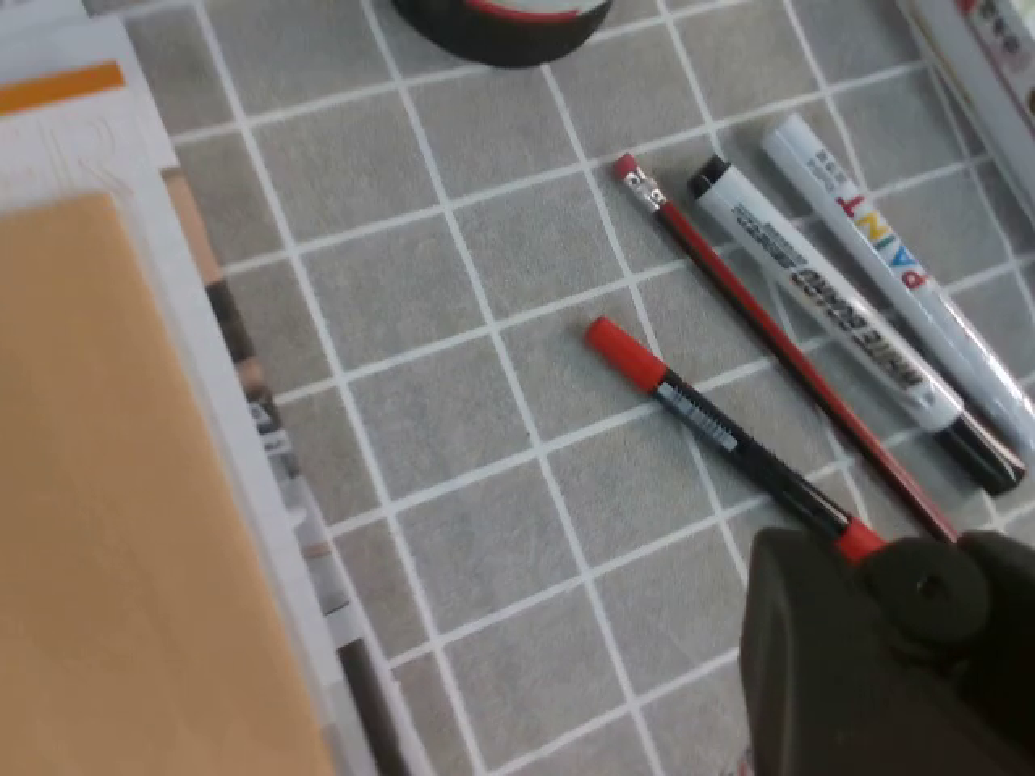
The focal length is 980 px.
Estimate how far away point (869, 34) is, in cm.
34.5
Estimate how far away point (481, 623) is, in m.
0.275
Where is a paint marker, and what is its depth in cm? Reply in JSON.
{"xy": [882, 267], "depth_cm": 32.0}
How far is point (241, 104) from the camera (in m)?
0.281
